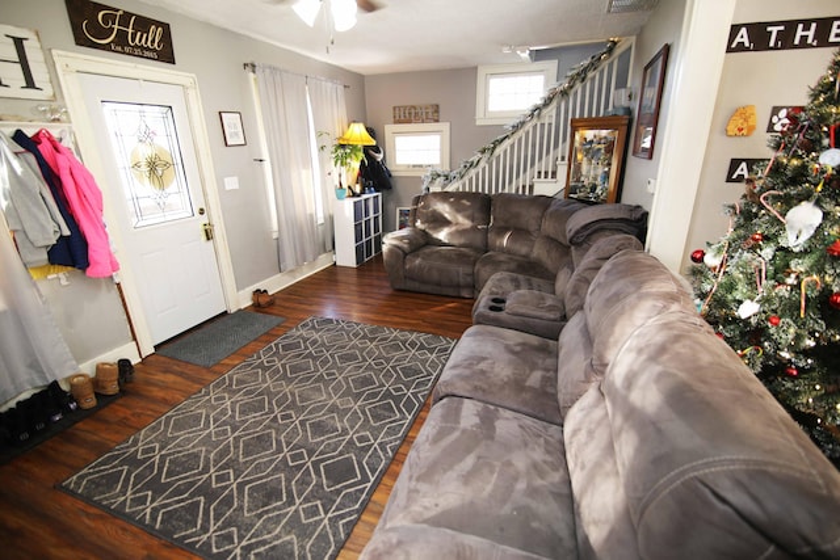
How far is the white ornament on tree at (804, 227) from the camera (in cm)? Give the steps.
Edge pixels: (802, 202), (802, 245)
True size ≈ 13.8 cm
Size in pixels = 245 - 202 = 43 px
Focal length ≈ 370 px
Distance from the camera = focal length × true size / size in pixels = 370 × 13.8 / 43 = 118.7 cm
